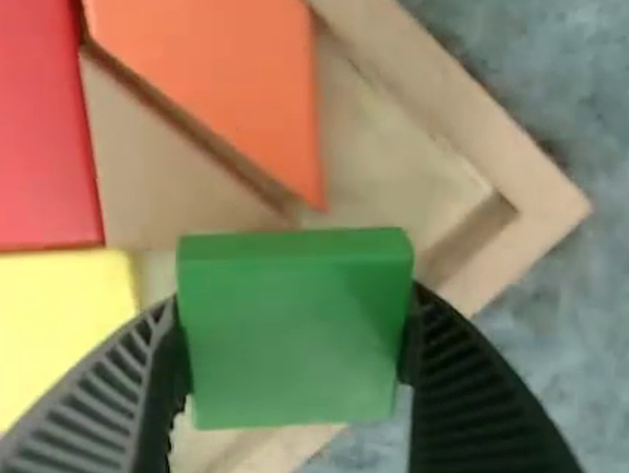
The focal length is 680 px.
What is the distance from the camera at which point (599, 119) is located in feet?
0.423

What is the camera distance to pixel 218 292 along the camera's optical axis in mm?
110

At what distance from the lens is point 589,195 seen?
135 millimetres

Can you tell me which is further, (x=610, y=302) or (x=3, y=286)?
(x=610, y=302)

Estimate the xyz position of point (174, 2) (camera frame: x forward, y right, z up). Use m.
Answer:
(0.105, -0.022, 0.036)

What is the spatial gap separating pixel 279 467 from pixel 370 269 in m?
0.056

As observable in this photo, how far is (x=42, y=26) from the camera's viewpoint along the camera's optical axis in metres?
0.104

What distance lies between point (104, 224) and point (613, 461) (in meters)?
0.128

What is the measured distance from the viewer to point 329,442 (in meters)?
0.155

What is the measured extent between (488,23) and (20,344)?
0.104m

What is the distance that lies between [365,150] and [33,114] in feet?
0.190

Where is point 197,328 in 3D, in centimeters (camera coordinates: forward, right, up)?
(11.3, -2.0, -1.5)

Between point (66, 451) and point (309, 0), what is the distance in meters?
0.074

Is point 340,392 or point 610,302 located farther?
point 610,302

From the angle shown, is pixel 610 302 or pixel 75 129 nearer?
pixel 75 129

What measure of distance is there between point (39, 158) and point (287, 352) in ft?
0.175

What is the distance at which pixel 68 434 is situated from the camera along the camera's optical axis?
8.9 cm

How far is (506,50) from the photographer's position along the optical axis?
12.3 centimetres

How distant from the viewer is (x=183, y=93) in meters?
0.110

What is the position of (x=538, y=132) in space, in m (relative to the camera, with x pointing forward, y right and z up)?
(0.129, 0.042, 0.019)

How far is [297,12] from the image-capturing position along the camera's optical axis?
0.351 ft

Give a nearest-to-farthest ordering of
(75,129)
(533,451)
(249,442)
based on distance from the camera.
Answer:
(533,451) < (75,129) < (249,442)

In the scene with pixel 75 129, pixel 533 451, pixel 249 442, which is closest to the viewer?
pixel 533 451
